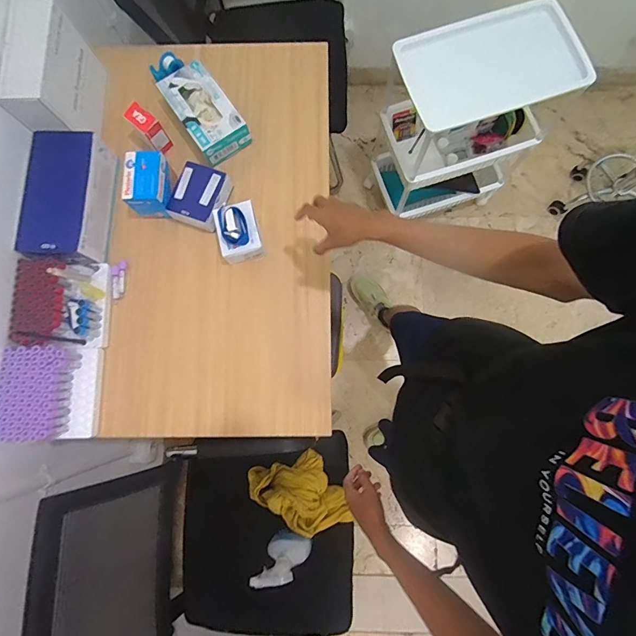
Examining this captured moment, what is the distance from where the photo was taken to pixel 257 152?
85.1cm

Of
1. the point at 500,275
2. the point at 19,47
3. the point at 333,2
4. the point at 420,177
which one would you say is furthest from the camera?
the point at 333,2

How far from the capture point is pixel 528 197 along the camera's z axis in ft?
5.046

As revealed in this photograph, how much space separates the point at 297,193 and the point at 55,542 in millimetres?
780

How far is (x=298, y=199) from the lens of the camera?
826mm

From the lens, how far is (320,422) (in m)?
0.746

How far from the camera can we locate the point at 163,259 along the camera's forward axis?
81.5cm

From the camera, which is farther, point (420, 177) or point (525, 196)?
point (525, 196)

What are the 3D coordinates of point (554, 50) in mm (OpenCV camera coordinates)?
(598, -676, 941)

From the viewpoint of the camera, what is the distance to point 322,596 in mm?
1006

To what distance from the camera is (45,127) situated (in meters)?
0.768

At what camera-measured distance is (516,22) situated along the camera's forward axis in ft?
3.064

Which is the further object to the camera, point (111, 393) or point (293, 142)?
point (293, 142)

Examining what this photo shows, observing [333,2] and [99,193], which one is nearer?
[99,193]

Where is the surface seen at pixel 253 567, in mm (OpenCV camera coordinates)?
(-174, 679, 1054)

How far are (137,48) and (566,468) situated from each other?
1158 mm

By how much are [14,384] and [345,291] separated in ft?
3.522

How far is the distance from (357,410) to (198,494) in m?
0.634

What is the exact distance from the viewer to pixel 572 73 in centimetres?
94.4

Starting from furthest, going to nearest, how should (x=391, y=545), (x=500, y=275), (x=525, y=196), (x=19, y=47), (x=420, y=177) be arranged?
(x=525, y=196), (x=420, y=177), (x=19, y=47), (x=391, y=545), (x=500, y=275)

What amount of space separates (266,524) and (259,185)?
2.977ft

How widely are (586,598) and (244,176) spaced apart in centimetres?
84.1

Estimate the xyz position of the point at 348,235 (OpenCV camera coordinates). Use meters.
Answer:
(0.044, -0.119, 0.548)
